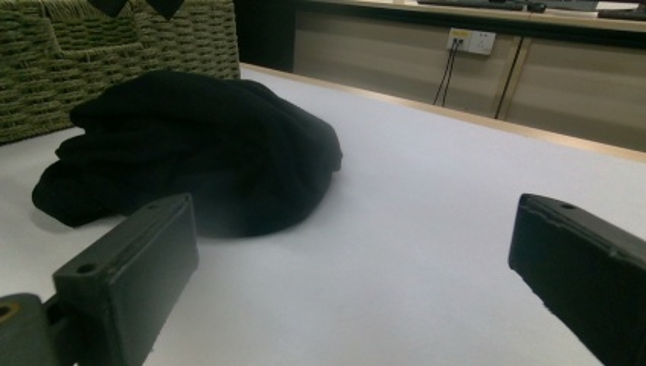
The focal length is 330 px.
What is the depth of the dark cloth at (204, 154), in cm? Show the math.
Real size ≈ 19.3 cm
Edges: (61, 145), (340, 163)
Size in pixels = √((340 − 61)² + (163 − 145)²) = 280 px
Distance from the camera = focal length × real size / size in pixels = 330 × 19.3 / 280 = 22.7 cm
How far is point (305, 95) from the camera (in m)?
0.477
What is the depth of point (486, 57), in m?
1.314
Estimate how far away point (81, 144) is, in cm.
22.0
